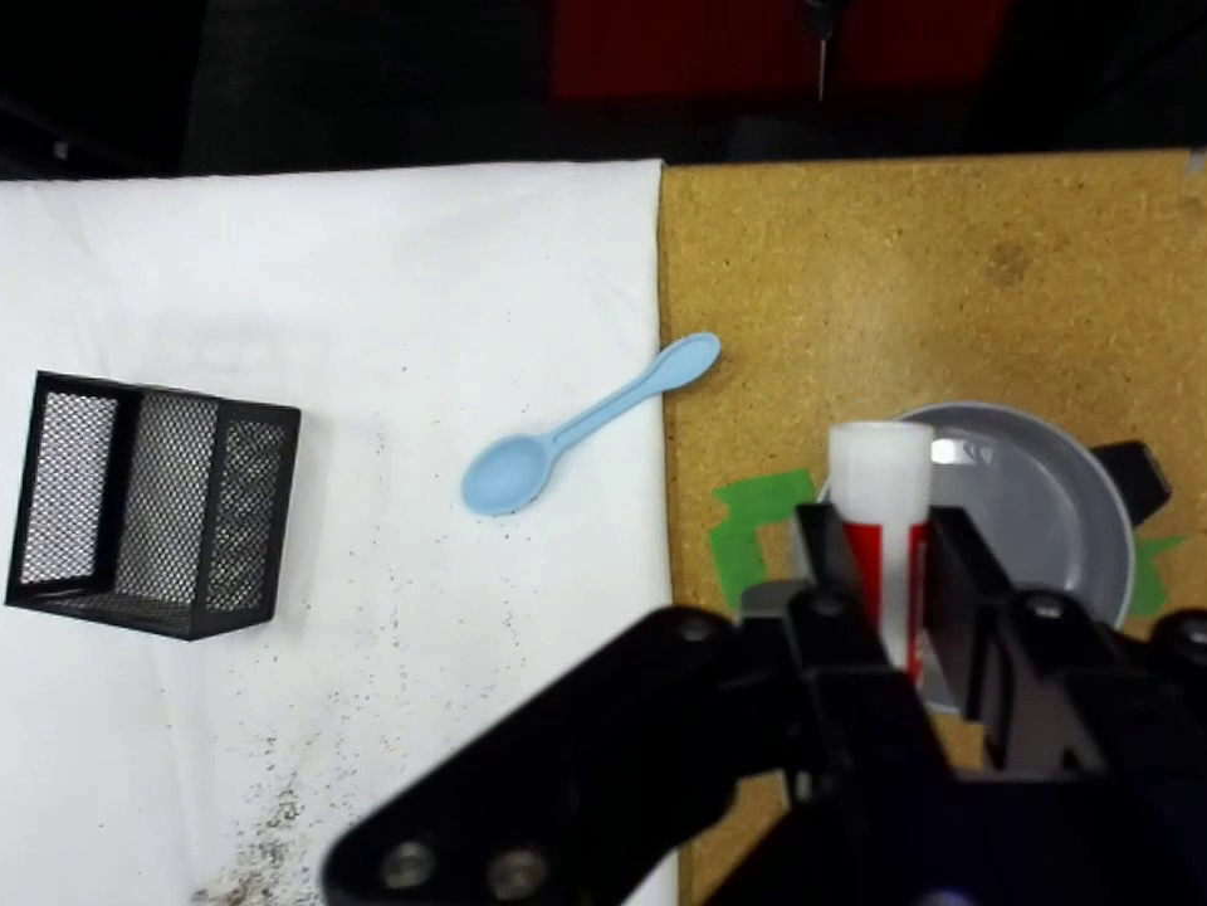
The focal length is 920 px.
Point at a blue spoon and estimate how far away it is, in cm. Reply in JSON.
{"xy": [506, 476], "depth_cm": 44.6}
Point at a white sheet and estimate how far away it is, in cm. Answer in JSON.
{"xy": [405, 300], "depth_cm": 46.1}
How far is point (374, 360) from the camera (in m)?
0.462
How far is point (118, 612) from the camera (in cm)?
43.7
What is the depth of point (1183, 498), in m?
0.402
